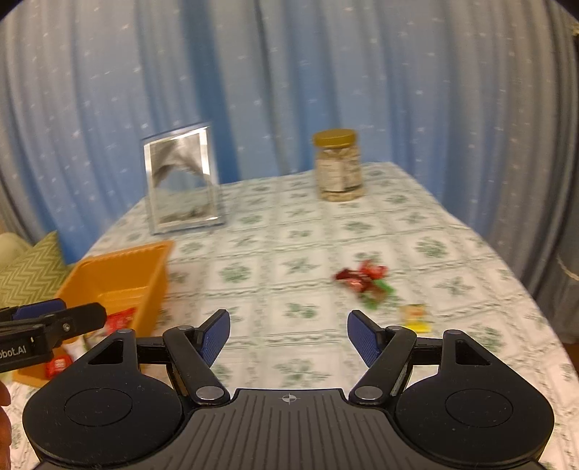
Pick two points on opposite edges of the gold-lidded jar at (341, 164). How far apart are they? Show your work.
Physical size ~ 9.1 cm
Edges: (315, 167), (359, 162)
Size in pixels = sqrt((359 - 315)**2 + (167 - 162)**2) = 44 px
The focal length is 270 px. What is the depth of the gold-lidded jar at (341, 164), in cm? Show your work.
Depth = focal length * physical size / size in pixels = 270 * 9.1 / 44 = 55.8 cm
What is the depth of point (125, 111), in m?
0.677
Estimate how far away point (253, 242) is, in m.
0.468
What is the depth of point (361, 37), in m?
0.551
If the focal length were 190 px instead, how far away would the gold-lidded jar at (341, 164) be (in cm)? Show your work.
Depth = focal length * physical size / size in pixels = 190 * 9.1 / 44 = 39.3 cm
